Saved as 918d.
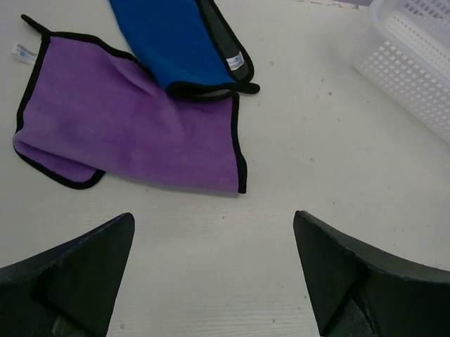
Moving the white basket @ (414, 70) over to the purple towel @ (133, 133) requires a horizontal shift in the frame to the left.
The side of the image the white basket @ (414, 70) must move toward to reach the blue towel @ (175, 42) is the left.
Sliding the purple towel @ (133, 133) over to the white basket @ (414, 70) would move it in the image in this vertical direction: up.
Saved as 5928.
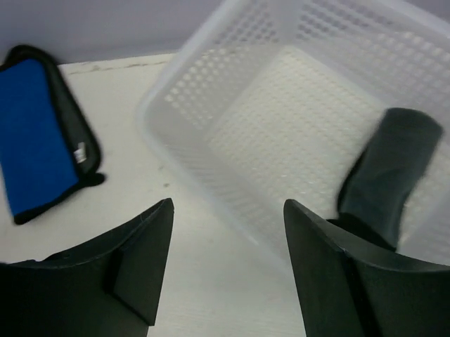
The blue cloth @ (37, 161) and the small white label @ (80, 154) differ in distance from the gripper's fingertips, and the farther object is the blue cloth.
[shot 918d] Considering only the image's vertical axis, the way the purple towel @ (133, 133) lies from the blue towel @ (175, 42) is down.
